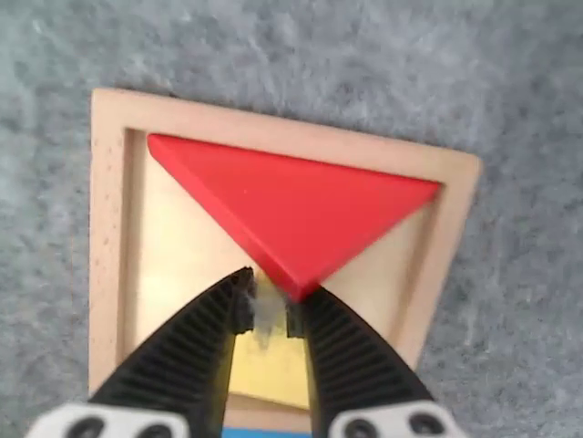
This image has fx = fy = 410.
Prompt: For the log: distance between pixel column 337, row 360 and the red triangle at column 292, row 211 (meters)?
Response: around 0.05 meters

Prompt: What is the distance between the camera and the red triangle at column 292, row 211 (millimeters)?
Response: around 133 millimeters

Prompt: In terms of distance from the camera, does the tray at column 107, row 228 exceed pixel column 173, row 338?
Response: yes

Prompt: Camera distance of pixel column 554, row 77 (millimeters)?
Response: around 140 millimeters

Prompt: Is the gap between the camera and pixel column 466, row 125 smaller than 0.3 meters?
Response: yes

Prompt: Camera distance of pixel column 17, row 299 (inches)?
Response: around 6 inches

